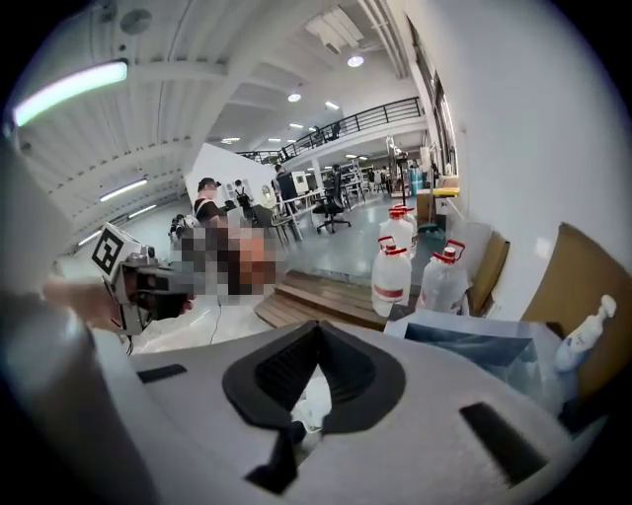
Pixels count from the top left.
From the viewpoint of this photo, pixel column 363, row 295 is 127 cm away.
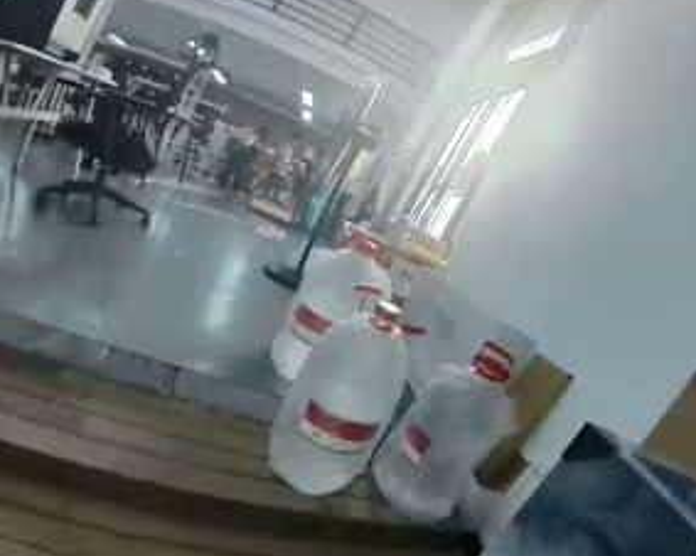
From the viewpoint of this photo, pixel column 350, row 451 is 90 cm away.
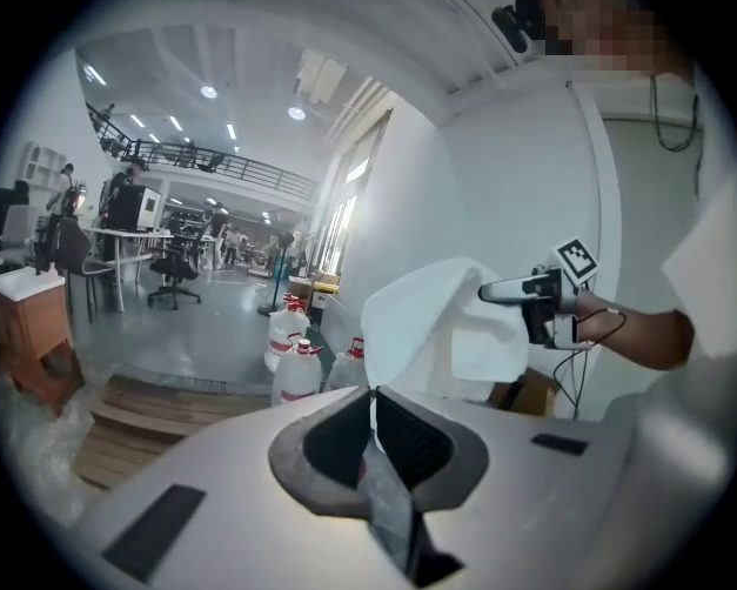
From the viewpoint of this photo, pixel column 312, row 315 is 239 cm away.
